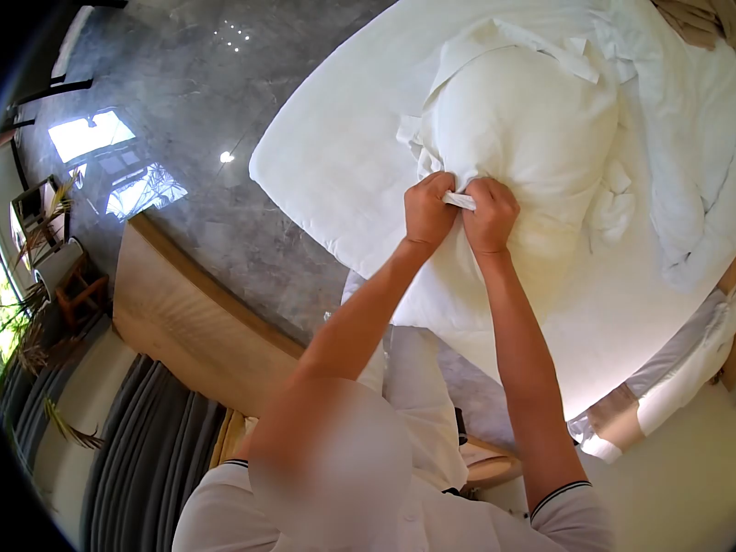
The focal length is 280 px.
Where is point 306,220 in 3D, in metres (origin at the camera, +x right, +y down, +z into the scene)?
(-0.134, -0.120, 0.593)

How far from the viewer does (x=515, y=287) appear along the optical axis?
1.264ft

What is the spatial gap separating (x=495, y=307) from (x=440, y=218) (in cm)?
16.1

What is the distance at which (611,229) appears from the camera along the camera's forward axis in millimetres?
470

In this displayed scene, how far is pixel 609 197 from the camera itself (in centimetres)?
44.2

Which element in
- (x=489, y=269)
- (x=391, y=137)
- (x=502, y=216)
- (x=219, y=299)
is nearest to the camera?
(x=502, y=216)

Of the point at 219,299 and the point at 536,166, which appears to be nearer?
the point at 536,166

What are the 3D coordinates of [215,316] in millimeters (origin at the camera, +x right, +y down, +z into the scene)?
(-818, 212, 1334)

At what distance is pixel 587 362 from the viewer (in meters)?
0.81

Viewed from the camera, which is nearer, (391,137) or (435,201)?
(435,201)

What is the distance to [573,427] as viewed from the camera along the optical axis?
58.82 inches

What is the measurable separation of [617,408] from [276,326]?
247.0 cm

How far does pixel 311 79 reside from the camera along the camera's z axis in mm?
444

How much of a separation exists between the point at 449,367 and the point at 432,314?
1.34 m

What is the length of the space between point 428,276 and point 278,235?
3.016ft

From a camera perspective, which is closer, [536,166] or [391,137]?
[536,166]

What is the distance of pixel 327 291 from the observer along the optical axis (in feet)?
4.37

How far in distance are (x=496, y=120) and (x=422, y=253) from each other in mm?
234

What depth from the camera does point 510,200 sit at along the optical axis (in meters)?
0.35

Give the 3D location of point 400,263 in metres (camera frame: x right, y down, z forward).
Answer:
(0.046, -0.018, 0.400)

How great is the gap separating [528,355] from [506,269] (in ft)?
0.44

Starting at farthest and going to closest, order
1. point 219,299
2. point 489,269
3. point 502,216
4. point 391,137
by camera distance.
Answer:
point 219,299, point 391,137, point 489,269, point 502,216

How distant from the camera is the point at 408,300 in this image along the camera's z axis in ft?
1.83
